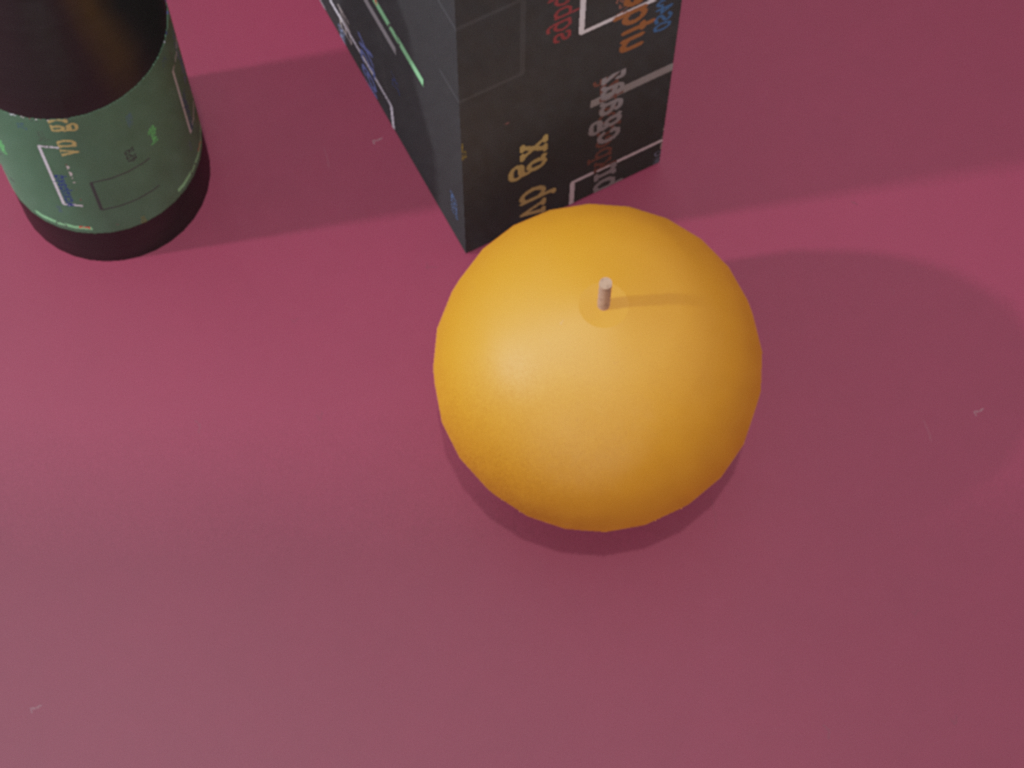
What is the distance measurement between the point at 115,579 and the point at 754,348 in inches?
5.86

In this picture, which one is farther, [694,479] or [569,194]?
[569,194]

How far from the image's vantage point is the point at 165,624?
451mm

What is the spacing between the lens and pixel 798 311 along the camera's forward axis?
0.48 m

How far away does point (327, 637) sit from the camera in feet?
1.48

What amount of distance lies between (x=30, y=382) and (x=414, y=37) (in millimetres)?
122

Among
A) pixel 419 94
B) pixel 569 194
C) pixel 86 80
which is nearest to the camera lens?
pixel 86 80

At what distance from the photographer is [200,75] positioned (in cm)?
50.3

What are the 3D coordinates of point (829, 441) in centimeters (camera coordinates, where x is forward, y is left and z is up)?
(46.7, -7.2, -1.3)

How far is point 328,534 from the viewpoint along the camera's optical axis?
0.46 meters

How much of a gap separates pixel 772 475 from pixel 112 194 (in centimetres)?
15.9

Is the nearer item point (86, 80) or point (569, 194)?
point (86, 80)

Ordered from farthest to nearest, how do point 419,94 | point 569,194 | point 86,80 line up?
point 569,194, point 419,94, point 86,80

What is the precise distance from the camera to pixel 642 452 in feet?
1.35

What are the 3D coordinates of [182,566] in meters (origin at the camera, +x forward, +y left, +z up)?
(0.456, 0.073, -0.040)

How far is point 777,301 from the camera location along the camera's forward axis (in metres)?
0.48

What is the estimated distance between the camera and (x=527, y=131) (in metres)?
0.45

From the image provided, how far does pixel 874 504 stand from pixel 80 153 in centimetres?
18.9

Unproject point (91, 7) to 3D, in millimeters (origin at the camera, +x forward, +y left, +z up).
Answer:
(405, 82, 74)

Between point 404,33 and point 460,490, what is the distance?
0.10 m

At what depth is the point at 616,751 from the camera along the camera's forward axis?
44.1cm

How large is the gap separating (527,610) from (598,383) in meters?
0.07
